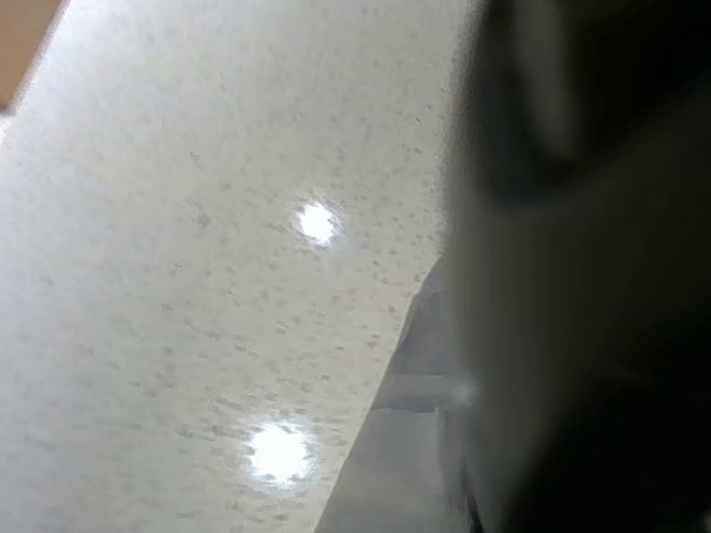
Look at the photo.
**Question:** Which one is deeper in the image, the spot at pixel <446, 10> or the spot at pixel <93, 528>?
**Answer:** spot at pixel <446, 10>

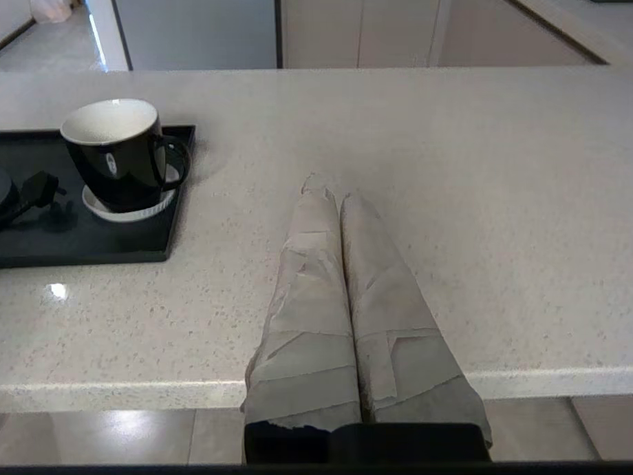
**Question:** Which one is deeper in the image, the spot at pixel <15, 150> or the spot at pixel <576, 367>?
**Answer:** spot at pixel <15, 150>

